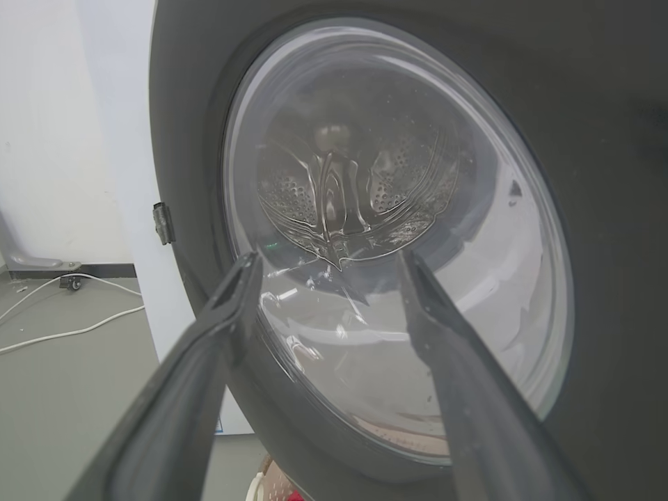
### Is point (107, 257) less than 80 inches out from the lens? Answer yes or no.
yes

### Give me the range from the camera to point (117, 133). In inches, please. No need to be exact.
14 inches

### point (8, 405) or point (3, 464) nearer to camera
point (3, 464)

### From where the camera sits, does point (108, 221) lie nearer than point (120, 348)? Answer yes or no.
no

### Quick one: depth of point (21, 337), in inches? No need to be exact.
34 inches

